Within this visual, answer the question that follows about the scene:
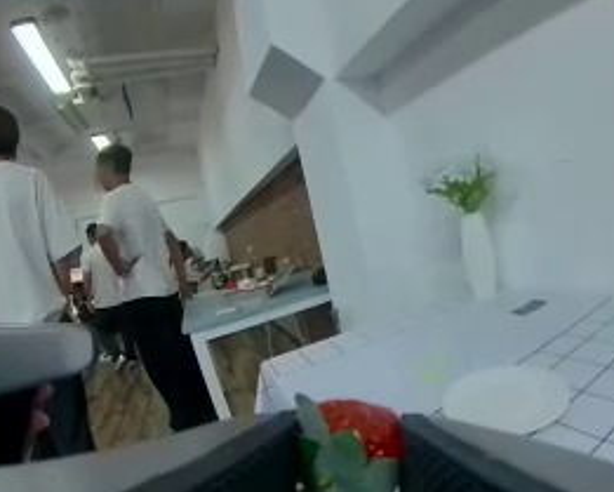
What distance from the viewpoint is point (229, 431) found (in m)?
0.10

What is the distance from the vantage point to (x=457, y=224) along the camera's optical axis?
35.67 inches

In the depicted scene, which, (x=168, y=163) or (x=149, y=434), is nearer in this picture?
(x=149, y=434)

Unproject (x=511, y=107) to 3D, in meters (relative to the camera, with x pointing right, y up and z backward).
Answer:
(0.432, 0.300, -0.651)

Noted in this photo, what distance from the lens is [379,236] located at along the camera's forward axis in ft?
3.51

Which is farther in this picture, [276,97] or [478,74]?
[276,97]

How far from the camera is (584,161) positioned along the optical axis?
1.745ft

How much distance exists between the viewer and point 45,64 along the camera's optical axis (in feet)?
7.51

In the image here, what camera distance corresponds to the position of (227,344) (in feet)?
11.13

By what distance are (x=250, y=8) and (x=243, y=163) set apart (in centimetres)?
157.9

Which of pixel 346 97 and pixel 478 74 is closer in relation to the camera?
pixel 478 74

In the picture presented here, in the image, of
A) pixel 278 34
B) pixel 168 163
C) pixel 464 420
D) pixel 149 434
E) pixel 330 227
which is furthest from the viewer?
pixel 168 163

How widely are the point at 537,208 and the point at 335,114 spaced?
0.65m

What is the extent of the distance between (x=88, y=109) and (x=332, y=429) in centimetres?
406.3

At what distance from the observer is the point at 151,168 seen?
5.32 metres

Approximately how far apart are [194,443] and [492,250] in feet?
2.63

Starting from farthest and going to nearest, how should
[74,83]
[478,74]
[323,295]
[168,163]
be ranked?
1. [168,163]
2. [74,83]
3. [323,295]
4. [478,74]

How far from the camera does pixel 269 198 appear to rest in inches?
104.57

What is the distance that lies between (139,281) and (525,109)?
176.3 cm

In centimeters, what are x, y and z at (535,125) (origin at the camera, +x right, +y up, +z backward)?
(46.0, 24.7, -61.2)

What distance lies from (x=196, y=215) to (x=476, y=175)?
16.864 ft

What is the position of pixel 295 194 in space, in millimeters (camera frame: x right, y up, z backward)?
(-73, 309, -2112)

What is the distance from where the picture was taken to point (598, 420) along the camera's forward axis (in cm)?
27.6
